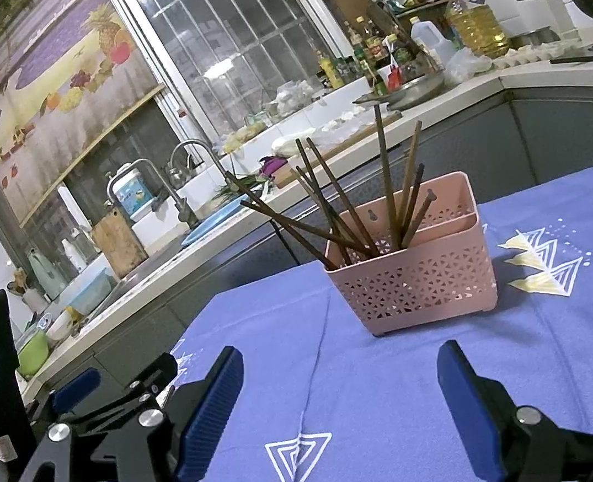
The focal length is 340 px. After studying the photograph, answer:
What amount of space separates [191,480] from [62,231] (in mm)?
1719

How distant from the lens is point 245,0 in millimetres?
1296

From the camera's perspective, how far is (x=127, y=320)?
0.897 metres

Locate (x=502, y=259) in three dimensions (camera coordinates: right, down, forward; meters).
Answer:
(0.243, 0.019, 0.349)

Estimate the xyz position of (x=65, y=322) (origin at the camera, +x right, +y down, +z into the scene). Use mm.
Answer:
(-963, 306, 1130)

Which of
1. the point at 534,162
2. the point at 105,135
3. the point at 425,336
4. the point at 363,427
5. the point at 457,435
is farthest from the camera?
the point at 105,135

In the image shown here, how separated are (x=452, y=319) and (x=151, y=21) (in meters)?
1.707

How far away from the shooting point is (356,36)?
122.6 centimetres

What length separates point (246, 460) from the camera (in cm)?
31.6

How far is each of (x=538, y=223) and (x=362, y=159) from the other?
0.498 metres

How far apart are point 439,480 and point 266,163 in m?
1.080

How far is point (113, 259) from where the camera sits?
4.399ft

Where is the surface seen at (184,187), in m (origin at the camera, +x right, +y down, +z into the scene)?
(-0.454, -0.219, 1.309)

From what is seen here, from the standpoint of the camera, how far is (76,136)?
1.252 meters

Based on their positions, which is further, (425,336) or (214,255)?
(214,255)

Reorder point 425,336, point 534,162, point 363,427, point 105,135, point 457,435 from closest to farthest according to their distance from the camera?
1. point 457,435
2. point 363,427
3. point 425,336
4. point 534,162
5. point 105,135

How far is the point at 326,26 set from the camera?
1.224m

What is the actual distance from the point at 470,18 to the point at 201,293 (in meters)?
1.200

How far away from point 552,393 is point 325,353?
26.7cm

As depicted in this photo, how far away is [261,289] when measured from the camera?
2.238 feet

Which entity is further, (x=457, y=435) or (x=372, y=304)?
(x=372, y=304)

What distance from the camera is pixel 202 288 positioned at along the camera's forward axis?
2.896 feet

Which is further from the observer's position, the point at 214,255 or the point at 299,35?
the point at 299,35
